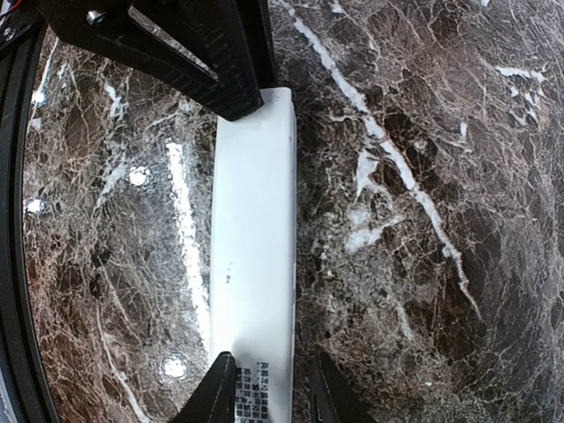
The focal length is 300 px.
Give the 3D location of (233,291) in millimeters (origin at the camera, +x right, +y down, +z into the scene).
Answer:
(-14, 27, 100)

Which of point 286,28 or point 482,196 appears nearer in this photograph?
point 482,196

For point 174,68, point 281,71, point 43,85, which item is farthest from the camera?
point 43,85

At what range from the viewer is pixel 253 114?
4.26 inches

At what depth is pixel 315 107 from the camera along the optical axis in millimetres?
132

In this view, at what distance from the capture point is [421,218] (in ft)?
0.391

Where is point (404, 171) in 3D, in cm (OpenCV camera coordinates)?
(5.7, -1.8, 12.3)

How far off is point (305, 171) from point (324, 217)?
0.070 ft

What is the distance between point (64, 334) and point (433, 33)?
0.266 m

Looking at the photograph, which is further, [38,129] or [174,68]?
[38,129]

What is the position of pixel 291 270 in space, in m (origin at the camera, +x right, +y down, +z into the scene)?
(0.006, 0.020, 0.099)

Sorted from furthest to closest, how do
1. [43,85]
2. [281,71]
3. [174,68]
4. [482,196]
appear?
1. [43,85]
2. [281,71]
3. [482,196]
4. [174,68]

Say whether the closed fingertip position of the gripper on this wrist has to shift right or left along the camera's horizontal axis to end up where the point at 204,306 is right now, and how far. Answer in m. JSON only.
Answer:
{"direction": "left", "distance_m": 0.031}

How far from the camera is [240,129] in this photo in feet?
0.356

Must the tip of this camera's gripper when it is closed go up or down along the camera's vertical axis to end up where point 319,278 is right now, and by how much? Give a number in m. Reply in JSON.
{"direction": "up", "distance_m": 0.025}

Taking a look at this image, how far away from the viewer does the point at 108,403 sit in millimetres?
125

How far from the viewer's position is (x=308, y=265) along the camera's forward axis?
0.403 ft

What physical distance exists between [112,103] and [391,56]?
0.154 m

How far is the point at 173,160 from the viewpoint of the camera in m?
0.138

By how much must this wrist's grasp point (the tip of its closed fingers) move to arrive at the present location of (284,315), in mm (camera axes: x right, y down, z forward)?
(3, -18, 3)

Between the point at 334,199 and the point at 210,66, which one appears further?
the point at 334,199

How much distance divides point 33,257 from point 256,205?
150 millimetres

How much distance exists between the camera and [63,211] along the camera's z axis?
144 millimetres

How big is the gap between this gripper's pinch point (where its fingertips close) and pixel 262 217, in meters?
0.051

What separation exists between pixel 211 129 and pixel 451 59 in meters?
0.131

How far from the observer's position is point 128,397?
0.124 metres
